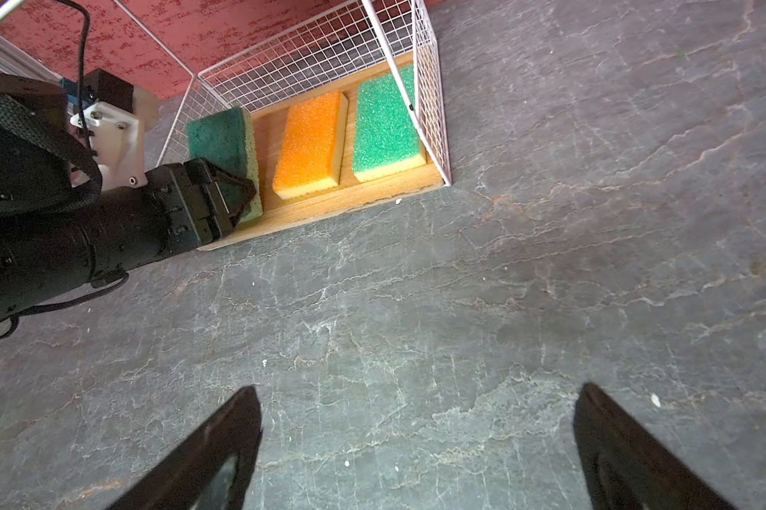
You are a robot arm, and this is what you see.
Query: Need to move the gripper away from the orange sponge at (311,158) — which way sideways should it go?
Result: right
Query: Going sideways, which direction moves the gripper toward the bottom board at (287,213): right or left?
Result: left
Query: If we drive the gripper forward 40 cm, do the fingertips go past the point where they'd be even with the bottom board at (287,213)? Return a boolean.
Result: True
